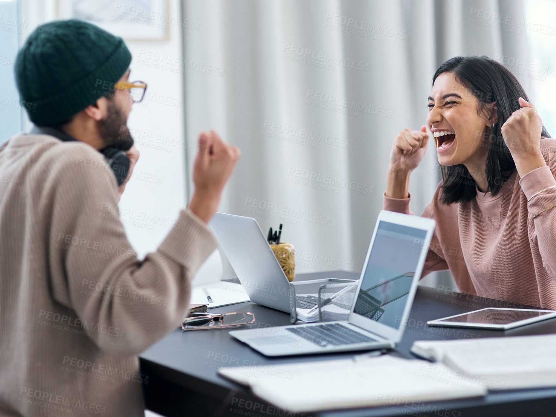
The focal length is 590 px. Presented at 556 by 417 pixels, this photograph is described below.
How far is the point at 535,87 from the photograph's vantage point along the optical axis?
9.89ft

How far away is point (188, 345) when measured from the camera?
1.04m

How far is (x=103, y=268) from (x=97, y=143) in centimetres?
29

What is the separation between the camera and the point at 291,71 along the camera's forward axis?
255 cm

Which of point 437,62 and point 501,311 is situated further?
point 437,62

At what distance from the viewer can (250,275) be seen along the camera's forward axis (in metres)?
1.36

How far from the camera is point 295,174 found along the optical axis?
2.56m

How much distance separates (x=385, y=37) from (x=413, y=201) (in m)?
0.78

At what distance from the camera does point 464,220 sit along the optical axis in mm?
1708

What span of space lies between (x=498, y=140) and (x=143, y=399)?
116 centimetres

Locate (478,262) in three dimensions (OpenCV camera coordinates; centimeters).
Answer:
(55, 15, 160)

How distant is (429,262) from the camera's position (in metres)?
1.82

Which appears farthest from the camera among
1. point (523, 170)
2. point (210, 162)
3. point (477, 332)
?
point (523, 170)

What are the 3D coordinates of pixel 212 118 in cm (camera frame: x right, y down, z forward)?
(-26, -36, 239)

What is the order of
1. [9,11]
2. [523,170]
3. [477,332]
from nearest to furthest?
[477,332], [523,170], [9,11]

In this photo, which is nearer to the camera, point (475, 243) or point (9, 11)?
point (475, 243)

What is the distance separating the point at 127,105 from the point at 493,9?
2.45 meters

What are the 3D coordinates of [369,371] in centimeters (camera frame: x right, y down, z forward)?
(12, 22, 79)

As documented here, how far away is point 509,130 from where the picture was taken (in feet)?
4.69

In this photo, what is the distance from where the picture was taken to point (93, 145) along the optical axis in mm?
1002

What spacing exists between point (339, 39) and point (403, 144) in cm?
101

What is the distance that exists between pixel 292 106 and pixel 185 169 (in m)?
0.54
